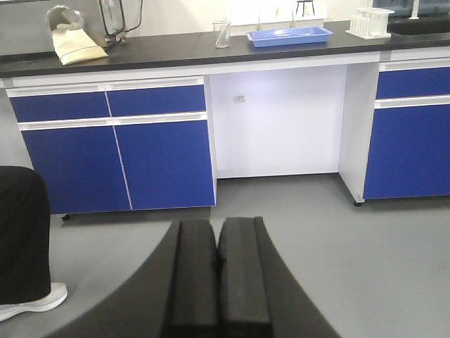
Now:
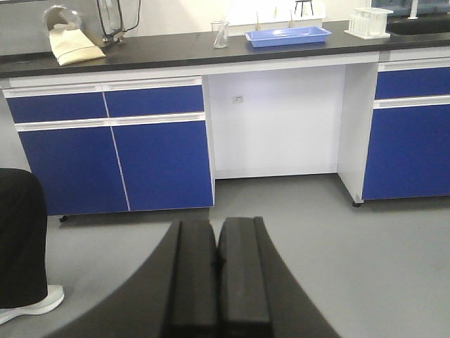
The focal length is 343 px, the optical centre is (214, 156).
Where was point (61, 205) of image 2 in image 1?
[63, 203]
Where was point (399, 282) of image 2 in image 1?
[400, 281]
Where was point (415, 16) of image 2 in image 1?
[416, 16]
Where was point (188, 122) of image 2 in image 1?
[190, 122]
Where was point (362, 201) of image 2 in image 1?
[363, 200]
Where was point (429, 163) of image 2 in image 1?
[430, 162]
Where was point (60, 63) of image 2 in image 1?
[63, 63]
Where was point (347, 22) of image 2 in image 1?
[348, 22]
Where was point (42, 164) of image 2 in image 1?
[45, 163]
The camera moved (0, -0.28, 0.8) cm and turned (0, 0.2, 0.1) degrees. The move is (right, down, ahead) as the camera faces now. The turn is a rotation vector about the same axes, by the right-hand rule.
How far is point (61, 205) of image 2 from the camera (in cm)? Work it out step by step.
Same point in image 1: (63, 203)
Lens distortion: small
Corrected for the turn = (63, 203) rotated by (0, -0.2, -0.1) degrees = (62, 203)
Disparity in y = 203 - 205 = -2 px, too small to triangulate
Estimated depth ≈ 158.1 cm
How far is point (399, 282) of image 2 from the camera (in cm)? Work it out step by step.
Same point in image 1: (400, 281)
Lens distortion: small
Corrected for the turn = (400, 281) rotated by (0, -0.2, -0.1) degrees = (399, 280)
Disparity in y = 280 - 282 = -2 px, too small to triangulate
Estimated depth ≈ 120.6 cm
